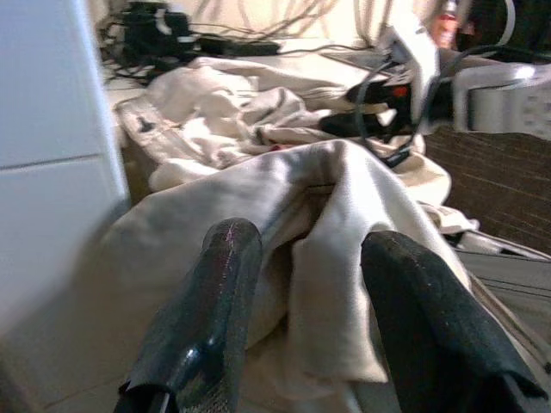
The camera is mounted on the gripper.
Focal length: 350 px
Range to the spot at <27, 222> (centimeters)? Approx. 24.1 centimeters
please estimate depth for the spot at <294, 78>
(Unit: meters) Approx. 0.417 meters
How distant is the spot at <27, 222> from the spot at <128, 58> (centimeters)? Approx. 48.6 centimeters
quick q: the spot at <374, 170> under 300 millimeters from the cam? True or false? True
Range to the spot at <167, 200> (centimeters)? Approx. 21.2 centimeters
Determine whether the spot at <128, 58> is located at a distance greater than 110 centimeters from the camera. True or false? False
